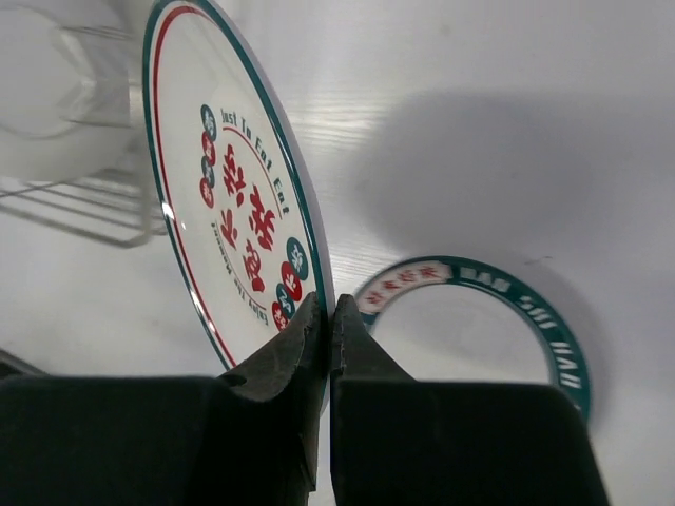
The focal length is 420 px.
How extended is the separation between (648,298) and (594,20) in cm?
18.0

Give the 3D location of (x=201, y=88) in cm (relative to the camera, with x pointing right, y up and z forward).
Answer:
(-6.5, 7.4, 18.7)

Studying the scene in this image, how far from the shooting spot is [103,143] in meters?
0.412

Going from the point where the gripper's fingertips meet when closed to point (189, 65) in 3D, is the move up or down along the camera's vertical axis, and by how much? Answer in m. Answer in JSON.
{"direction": "up", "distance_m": 0.102}

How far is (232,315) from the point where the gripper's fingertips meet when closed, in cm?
12.4

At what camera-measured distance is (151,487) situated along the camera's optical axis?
0.028 metres

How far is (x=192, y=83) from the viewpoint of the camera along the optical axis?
0.192 meters

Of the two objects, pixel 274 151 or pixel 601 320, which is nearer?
pixel 274 151

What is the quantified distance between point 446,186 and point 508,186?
0.146ft

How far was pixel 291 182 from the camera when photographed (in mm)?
151

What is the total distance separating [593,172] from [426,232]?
121 mm

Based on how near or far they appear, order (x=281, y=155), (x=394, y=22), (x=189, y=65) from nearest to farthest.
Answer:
(x=281, y=155) → (x=189, y=65) → (x=394, y=22)

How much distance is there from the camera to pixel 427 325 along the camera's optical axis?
33.9cm

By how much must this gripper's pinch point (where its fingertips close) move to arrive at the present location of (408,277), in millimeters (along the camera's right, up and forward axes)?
(56, -3, 187)

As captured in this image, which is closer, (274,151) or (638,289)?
(274,151)

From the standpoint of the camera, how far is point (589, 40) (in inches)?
10.04

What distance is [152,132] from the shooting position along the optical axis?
0.799 ft

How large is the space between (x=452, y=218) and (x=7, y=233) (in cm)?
66.4

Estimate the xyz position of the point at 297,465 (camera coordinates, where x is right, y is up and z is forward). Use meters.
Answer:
(-0.007, -0.034, 0.065)

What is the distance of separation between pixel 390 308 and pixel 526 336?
107 millimetres

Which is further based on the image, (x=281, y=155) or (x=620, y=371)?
(x=620, y=371)

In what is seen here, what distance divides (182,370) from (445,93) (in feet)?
1.402

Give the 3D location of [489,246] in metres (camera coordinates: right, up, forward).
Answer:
(0.108, 0.004, 0.309)

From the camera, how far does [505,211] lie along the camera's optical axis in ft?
0.980

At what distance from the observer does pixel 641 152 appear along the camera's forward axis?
0.837 feet

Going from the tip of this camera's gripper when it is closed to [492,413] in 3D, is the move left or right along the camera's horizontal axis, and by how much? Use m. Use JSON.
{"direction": "right", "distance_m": 0.016}

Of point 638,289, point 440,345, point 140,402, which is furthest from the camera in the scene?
point 440,345
